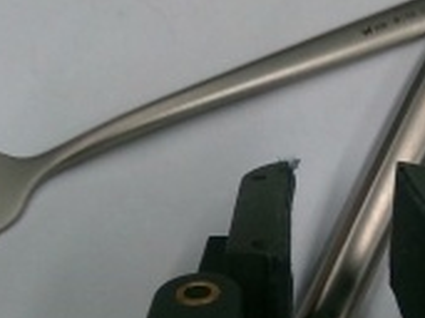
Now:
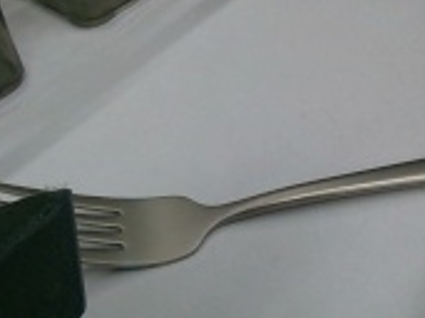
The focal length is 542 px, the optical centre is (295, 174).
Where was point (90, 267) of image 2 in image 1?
out of view
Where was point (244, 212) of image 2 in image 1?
[74, 156]
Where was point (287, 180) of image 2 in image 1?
[120, 101]
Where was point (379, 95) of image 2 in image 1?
out of view
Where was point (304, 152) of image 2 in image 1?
[135, 62]
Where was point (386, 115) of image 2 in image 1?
out of view
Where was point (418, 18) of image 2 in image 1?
out of view
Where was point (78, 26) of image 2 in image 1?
out of view
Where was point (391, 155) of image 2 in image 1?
[240, 42]
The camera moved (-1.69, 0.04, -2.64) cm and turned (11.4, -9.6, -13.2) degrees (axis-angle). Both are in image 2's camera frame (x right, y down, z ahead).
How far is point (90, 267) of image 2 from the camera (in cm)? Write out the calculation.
In image 1: out of view, so can't triangulate
Depth by eye: about 15.2 cm
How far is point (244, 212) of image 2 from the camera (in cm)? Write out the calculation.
In image 1: (74, 156)
Lens distortion: small
Corrected for the turn = (74, 156) rotated by (-11.4, 9.6, 13.2) degrees = (170, 224)
Shift in x = 170 - 244 = -74 px
Pixels from centre = 170 - 295 = -125 px
Depth = (focal length * move right - pixels from centre * move ahead) / shift = (542 * (-1.69) - (-125) * (-2.64)) / (-74) = (-915.98 - 330) / (-74) = -1245.98 / (-74) = 16.8 cm
